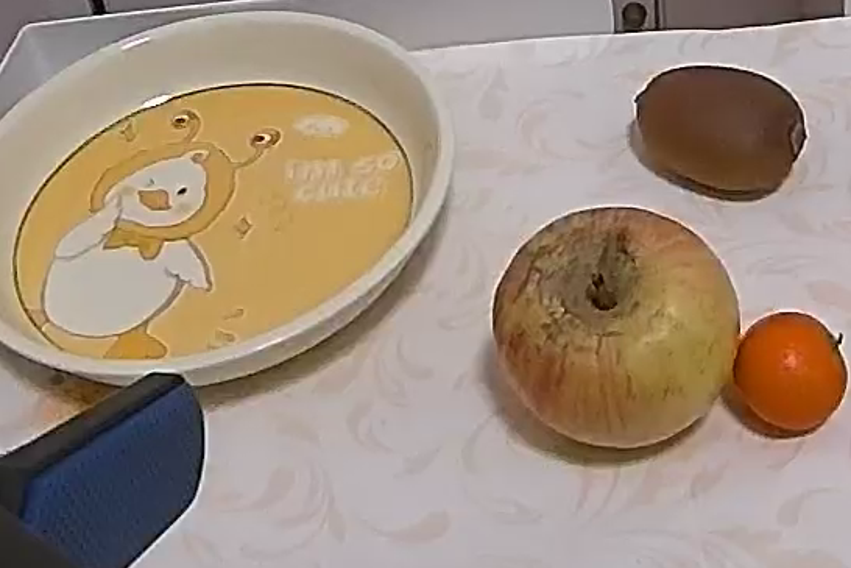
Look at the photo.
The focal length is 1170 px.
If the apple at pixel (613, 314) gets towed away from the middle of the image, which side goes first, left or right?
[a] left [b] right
b

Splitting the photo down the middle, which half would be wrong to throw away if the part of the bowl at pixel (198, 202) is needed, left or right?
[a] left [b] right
a

